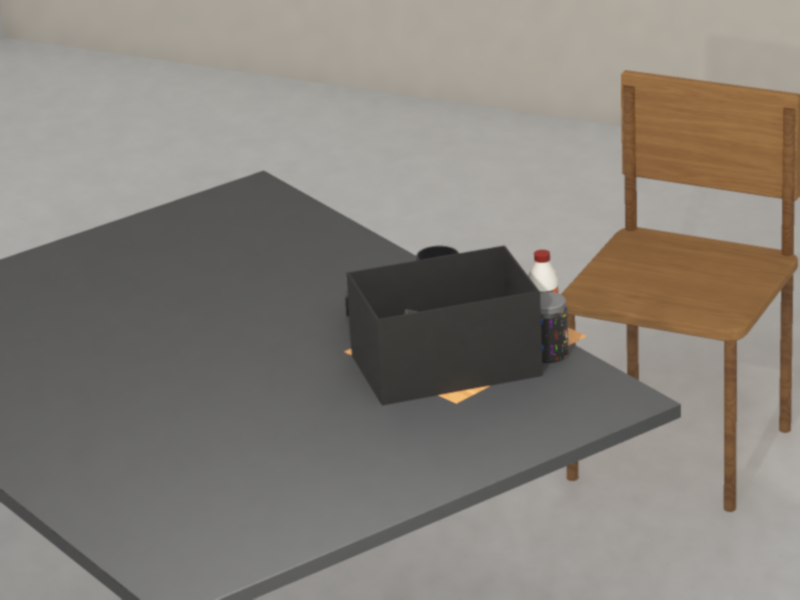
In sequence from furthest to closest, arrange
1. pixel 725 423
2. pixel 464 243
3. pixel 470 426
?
pixel 464 243, pixel 725 423, pixel 470 426

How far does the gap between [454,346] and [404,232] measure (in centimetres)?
275.5

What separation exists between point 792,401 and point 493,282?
181.6 cm

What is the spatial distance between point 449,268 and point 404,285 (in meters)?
0.088

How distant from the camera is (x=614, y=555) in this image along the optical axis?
6.485 metres

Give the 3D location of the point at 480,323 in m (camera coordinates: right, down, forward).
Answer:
(0.142, 0.041, 5.231)

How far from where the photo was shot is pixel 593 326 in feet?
24.424

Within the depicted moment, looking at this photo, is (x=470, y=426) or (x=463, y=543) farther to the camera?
(x=463, y=543)

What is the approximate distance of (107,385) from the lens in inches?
211.06

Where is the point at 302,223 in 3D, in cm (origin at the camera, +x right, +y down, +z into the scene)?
(-19.5, -15.3, 592.7)

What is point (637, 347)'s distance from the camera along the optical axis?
7.013 metres

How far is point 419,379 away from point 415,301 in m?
0.209

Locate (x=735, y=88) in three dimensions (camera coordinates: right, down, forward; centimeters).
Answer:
(74.7, -47.1, 660.5)

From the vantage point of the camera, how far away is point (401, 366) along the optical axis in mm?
5223

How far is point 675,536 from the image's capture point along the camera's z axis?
6.543 meters

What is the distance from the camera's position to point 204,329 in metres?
5.538

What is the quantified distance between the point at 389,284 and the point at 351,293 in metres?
0.081

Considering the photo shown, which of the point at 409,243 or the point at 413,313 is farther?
the point at 409,243

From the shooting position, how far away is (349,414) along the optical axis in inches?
205.66

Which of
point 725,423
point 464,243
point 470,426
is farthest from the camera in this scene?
point 464,243

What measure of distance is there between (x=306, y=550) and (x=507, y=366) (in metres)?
0.641

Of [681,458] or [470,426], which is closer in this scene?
[470,426]

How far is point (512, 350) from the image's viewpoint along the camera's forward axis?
5.274m
